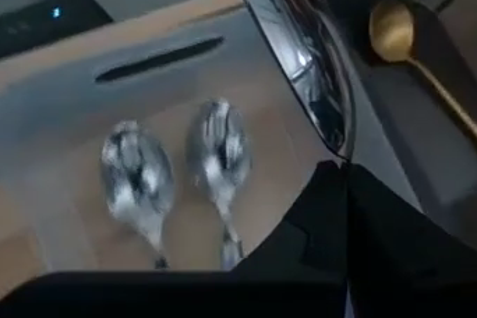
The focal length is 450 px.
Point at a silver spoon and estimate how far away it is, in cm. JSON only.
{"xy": [138, 176], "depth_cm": 22.8}
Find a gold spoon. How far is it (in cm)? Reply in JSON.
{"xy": [392, 25], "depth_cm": 28.8}
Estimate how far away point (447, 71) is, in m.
0.308
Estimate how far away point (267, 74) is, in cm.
26.4
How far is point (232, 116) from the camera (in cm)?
25.3
